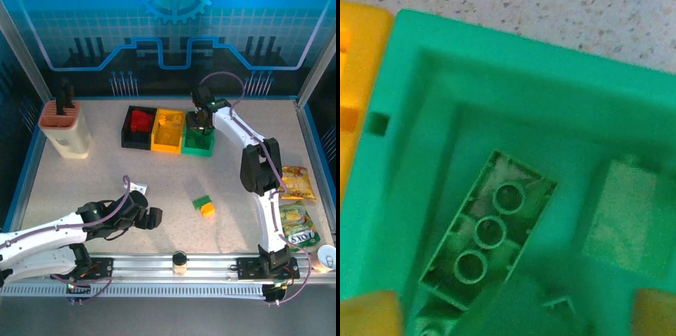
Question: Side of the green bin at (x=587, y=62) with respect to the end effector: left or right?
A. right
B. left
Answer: A

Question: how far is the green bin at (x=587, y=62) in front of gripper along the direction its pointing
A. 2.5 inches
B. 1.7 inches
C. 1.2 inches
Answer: B

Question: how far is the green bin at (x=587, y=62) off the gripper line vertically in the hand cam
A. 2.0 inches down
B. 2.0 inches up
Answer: B

